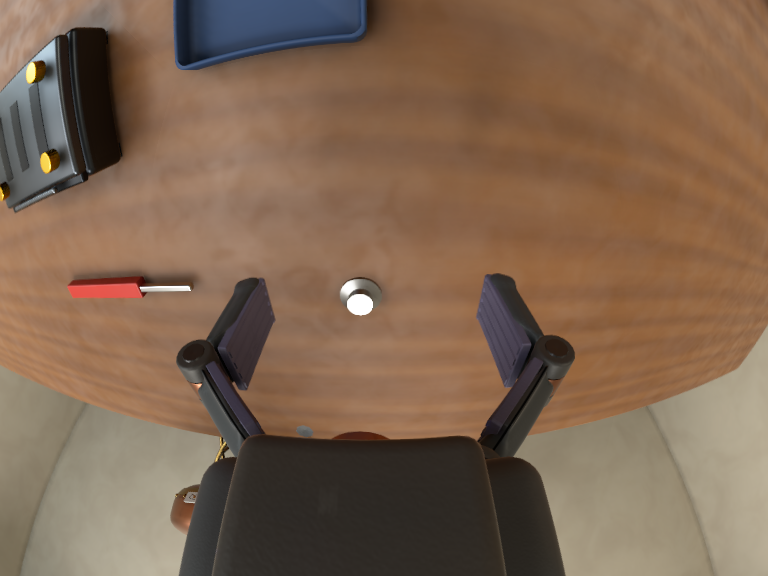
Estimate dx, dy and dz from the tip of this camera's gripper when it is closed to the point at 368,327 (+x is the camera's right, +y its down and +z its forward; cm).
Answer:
(-1.0, 3.1, 13.8)

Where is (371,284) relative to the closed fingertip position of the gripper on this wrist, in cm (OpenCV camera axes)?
(-0.6, -0.7, 10.6)

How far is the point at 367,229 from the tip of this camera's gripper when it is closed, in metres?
0.095

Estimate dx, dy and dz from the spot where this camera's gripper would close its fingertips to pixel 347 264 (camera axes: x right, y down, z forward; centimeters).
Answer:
(-2.4, -2.2, 9.9)

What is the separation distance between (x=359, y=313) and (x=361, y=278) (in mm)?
28

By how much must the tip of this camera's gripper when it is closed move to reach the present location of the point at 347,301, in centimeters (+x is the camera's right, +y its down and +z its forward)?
(-2.5, 0.7, 11.3)

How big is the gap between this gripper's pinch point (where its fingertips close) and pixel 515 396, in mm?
76

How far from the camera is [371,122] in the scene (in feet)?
0.573

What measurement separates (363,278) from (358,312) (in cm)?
2.8

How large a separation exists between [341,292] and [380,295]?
0.032 meters

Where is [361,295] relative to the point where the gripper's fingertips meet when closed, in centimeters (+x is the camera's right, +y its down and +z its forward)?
(-1.3, 0.2, 9.9)

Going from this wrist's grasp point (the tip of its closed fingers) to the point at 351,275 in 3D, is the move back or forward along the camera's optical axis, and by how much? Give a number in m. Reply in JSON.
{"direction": "forward", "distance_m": 0.105}

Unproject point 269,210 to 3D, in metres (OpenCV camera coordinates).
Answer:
(-0.083, -0.056, 0.208)

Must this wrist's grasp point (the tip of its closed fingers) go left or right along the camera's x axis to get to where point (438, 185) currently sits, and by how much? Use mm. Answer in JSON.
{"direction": "right", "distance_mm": 41}

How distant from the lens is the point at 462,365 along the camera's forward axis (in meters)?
0.308

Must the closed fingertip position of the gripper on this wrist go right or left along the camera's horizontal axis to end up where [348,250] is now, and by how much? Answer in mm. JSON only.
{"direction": "left", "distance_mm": 22}

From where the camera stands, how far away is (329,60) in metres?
0.150

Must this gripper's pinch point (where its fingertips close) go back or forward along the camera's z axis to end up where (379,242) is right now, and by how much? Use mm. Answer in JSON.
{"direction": "forward", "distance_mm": 89}

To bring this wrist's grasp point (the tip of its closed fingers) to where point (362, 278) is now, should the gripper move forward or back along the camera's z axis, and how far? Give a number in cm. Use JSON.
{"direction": "forward", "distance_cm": 10.5}

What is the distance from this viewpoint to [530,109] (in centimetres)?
16.6
